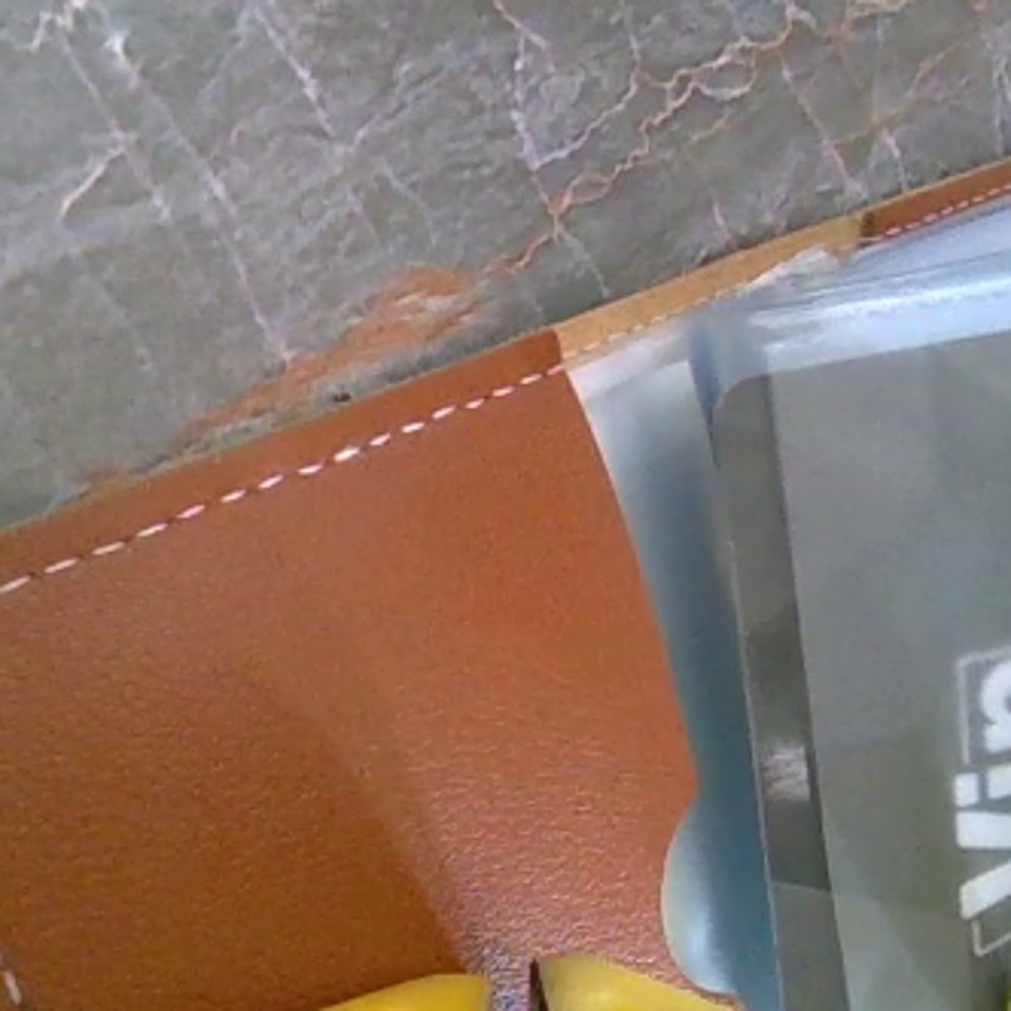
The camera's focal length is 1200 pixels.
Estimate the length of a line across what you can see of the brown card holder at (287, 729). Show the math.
Actual span ≈ 4.7 cm
Edges: (471, 360), (662, 874)
Apparent span = √((662 - 471)² + (874 - 360)²) = 548 px
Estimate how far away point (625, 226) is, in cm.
10.7
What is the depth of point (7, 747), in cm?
7.4
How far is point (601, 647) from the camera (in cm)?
9.9
